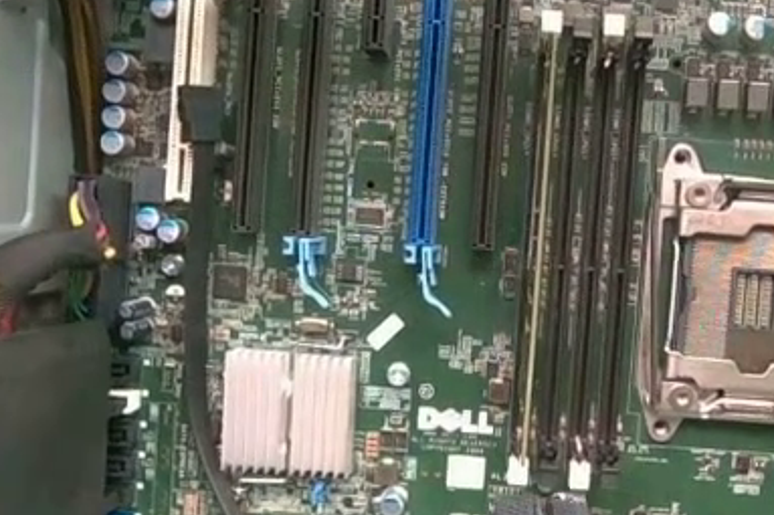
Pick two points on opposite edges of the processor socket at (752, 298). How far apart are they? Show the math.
Real span ≈ 8.3 cm
Endpoints: (744, 422), (760, 180)
Span in pixels = √((760 − 744)² + (422 − 180)²) = 243 px
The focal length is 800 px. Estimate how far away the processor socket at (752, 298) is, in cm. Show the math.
Depth = focal length × real span ÷ span in pixels = 800 × 8.3 ÷ 243 = 27.3 cm
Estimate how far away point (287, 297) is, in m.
0.280
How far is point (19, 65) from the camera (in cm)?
24.3
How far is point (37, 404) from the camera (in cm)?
21.9
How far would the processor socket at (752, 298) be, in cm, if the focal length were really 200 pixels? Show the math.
Depth = focal length × real span ÷ span in pixels = 200 × 8.3 ÷ 243 = 6.8 cm
